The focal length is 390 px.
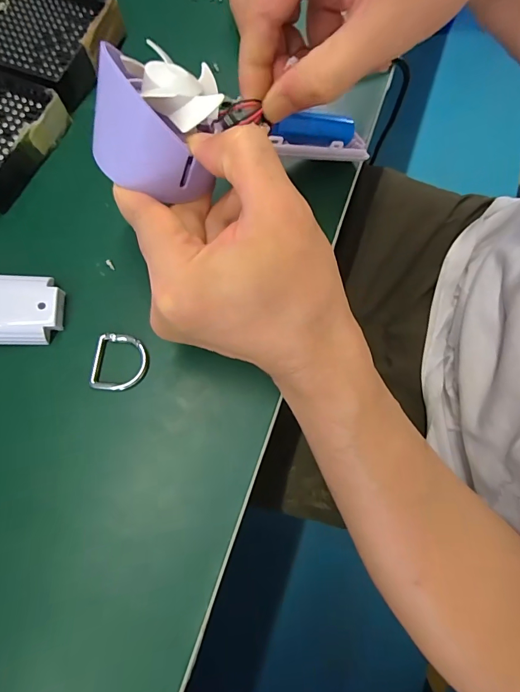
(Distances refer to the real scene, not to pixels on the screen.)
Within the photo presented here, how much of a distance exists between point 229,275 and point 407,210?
1.143 ft

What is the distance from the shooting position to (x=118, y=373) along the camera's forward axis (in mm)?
231

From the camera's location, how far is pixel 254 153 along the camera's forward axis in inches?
6.24

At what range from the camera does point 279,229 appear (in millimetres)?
159

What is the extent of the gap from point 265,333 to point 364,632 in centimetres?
96.9

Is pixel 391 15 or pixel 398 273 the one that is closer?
pixel 391 15

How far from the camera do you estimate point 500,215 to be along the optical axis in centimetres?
39.6

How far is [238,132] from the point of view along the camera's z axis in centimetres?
15.8

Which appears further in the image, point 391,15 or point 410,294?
point 410,294

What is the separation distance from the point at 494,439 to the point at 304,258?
0.244 metres

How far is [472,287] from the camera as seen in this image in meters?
0.362

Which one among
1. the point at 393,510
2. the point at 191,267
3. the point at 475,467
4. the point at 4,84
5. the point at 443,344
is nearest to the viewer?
the point at 191,267

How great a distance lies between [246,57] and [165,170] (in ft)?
0.233

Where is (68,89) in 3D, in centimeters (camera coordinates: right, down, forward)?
(-13.5, -18.2, 26.9)

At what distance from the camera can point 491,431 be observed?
0.309m

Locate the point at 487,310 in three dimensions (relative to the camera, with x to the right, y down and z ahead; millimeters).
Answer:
(189, -30, 329)

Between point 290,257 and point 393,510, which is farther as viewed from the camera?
point 393,510

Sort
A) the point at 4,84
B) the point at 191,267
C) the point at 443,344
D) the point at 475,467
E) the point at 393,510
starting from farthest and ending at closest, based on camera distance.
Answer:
the point at 443,344, the point at 475,467, the point at 4,84, the point at 393,510, the point at 191,267

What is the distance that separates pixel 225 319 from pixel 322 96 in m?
0.120

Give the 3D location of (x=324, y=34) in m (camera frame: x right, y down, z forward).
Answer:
(0.036, -0.175, 0.214)

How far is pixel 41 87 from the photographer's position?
258 millimetres

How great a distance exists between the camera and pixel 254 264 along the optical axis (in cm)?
15.5

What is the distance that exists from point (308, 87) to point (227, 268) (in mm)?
103
